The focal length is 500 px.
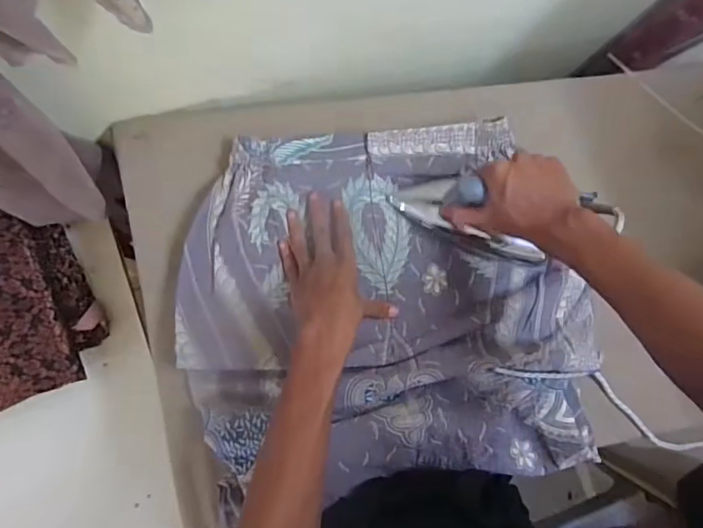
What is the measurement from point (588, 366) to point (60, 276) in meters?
0.67

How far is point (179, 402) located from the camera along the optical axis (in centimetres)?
56.3

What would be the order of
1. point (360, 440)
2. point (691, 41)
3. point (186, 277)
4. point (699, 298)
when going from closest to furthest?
point (699, 298) → point (360, 440) → point (186, 277) → point (691, 41)

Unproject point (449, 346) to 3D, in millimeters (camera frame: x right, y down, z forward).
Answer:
(114, 98, 570)

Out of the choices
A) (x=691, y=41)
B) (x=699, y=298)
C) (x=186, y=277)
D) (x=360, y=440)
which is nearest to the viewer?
(x=699, y=298)

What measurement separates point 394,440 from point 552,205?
28.9cm

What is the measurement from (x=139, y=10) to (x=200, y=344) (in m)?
0.32

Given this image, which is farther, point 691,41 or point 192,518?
point 691,41

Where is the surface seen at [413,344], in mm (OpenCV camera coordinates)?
(74, 96, 572)

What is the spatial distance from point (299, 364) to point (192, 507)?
24.0cm

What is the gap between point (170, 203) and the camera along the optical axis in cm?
60.6

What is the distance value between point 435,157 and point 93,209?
416 mm

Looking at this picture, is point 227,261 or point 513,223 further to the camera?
point 227,261

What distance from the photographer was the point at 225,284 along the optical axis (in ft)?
1.91

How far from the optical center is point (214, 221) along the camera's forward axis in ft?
1.92

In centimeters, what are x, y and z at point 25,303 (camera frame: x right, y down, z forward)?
(-40.7, 5.3, 63.7)

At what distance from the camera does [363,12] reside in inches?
20.26

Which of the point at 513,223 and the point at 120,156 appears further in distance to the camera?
the point at 120,156

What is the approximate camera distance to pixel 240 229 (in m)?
0.58

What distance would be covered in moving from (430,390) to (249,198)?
303 mm

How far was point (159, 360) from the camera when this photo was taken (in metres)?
0.57

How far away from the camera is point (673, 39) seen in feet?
2.38

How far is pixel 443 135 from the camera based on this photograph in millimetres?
618
